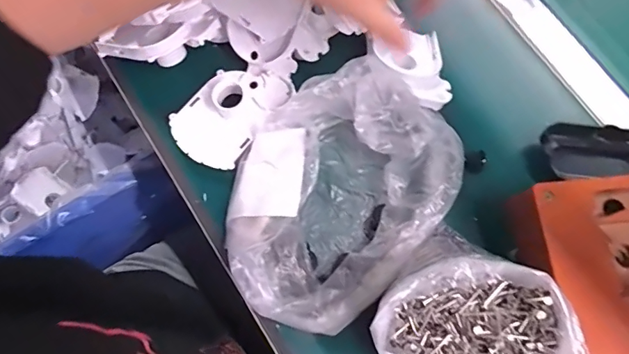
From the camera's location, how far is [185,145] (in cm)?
38.5

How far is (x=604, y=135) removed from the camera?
392 millimetres

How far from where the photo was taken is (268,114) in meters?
0.39

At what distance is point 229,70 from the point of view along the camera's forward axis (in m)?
0.41

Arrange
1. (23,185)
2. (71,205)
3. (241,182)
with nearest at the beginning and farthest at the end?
(241,182)
(71,205)
(23,185)

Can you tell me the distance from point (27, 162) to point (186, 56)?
0.43 meters

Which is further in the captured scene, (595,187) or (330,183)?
(330,183)

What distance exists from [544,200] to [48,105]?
691 millimetres

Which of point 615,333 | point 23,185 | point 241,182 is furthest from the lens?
point 23,185

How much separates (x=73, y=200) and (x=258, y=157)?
0.932 ft

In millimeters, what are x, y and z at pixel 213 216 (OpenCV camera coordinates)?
(-85, 33, 383)

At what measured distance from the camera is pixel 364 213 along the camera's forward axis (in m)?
0.39

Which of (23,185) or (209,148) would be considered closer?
(209,148)

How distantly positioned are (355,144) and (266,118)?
80 millimetres

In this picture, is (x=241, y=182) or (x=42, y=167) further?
(x=42, y=167)

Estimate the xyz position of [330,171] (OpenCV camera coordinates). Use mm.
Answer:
(14, -4, 391)

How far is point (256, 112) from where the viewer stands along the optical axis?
39.3cm

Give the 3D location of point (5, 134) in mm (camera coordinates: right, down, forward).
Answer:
(-206, -29, 305)

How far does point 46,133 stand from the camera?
2.287 feet

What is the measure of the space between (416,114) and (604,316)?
7.33 inches

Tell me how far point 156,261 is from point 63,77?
13.09 inches

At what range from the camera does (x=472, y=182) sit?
39.6cm

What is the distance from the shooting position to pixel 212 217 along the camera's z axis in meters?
0.38
